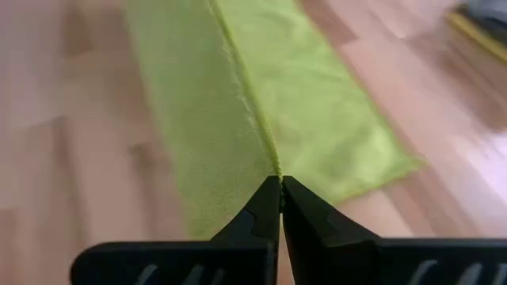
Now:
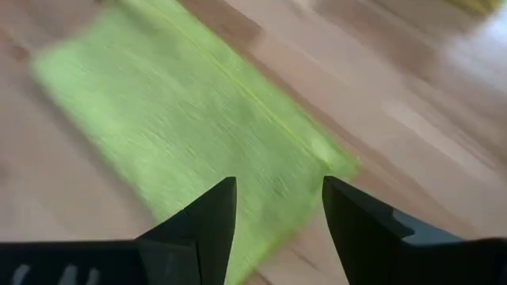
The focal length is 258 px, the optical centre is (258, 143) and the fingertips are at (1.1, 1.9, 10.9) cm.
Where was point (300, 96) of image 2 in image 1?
[372, 91]
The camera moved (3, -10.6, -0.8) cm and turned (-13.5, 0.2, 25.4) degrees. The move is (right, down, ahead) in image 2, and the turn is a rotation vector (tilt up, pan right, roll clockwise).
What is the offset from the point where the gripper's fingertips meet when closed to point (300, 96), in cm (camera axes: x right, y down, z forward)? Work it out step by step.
In image 1: (372, 91)
Lens distortion: small
Corrected for the turn = (372, 91) rotated by (13.5, -0.2, -25.4) degrees = (332, -25)
Disparity in y = -25 - 96 = -121 px
Pixels from centre = -25 - 143 = -168 px
Depth = (focal length * move down - pixels from centre * move ahead) / disparity = (258 * (-10.6) - (-168) * (-0.8)) / (-121) = (-2734.8 - 134.4) / (-121) = -2869.2 / (-121) = 23.7 cm
Right of the camera = (x - centre x) * depth / focal length = (300 - 258) * 23.7 / 258 = 3.9 cm
Down from the camera = (y - centre y) * depth / focal length = (96 - 143) * 23.7 / 258 = -4.3 cm
Offset = (right, down, depth) - fingertips = (3.9, -4.3, 23.7) - (1.1, 1.9, 10.9) = (2.8, -6.2, 12.8) cm
Between the fingers? no
